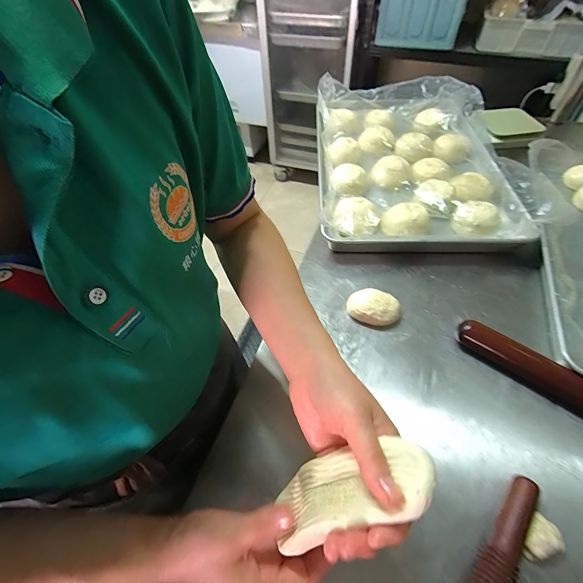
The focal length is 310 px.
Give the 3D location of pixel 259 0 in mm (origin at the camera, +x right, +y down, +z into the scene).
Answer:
(-158, -1455, 1555)

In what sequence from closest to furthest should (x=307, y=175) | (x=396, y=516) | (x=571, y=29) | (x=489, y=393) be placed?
1. (x=396, y=516)
2. (x=489, y=393)
3. (x=571, y=29)
4. (x=307, y=175)

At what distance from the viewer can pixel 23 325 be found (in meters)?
0.158

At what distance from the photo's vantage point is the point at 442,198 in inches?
25.16

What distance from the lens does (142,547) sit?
253 millimetres

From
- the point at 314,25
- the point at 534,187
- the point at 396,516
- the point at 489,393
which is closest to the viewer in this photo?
the point at 396,516

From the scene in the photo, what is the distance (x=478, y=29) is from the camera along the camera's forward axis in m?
1.496

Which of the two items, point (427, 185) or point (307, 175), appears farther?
point (307, 175)

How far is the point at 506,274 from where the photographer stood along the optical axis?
0.571 metres

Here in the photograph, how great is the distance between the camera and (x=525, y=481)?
0.361 metres

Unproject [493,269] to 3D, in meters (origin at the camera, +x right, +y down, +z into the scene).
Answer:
(0.377, -0.041, 0.581)

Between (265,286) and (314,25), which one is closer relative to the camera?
(265,286)

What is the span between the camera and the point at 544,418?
42.8 centimetres

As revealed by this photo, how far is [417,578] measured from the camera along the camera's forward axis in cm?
33.7

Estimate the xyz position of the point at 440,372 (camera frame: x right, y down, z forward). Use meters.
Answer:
(0.222, 0.121, 0.464)

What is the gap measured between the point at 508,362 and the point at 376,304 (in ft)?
0.655

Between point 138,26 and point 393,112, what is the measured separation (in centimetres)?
91.3

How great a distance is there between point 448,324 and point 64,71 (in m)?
0.538

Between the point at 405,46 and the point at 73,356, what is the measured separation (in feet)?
6.535

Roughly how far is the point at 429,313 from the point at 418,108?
2.321 feet

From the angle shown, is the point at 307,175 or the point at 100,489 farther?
the point at 307,175

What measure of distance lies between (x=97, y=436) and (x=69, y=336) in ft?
0.318

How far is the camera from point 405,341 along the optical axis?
49.9 cm
